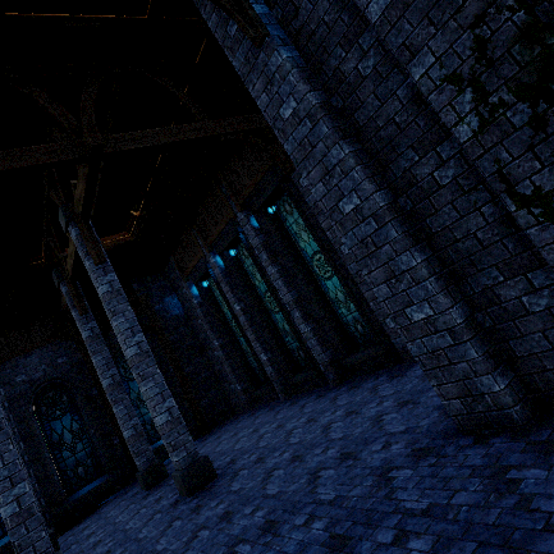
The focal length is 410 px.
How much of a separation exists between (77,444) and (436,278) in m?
15.2

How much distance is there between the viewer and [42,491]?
13913 millimetres

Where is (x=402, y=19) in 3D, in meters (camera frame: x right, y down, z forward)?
(1.17, -2.42, 3.70)

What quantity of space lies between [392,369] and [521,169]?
7.33 metres

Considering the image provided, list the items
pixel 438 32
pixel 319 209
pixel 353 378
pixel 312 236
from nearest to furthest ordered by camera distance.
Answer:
pixel 438 32
pixel 319 209
pixel 312 236
pixel 353 378

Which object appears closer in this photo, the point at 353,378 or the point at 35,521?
the point at 35,521

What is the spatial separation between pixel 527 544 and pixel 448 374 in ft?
6.43

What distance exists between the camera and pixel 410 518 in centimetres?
398

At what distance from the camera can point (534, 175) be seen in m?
3.42

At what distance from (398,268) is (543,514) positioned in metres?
2.46

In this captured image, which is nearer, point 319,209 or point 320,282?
point 319,209

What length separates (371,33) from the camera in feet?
14.0

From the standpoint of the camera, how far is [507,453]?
4.13 m

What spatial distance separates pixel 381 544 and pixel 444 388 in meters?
1.81

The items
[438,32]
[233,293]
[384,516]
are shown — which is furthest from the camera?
[233,293]

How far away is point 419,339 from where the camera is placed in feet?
16.2

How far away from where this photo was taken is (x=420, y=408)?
6527mm

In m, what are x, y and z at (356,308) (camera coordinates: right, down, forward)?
(1.94, 0.74, 10.38)

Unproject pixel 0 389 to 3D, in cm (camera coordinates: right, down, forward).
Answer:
(-967, 386, 1423)

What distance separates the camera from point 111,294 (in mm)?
9615

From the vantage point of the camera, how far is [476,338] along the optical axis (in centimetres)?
449

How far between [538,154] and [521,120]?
0.99ft

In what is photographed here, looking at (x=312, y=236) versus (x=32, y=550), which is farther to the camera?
(x=312, y=236)
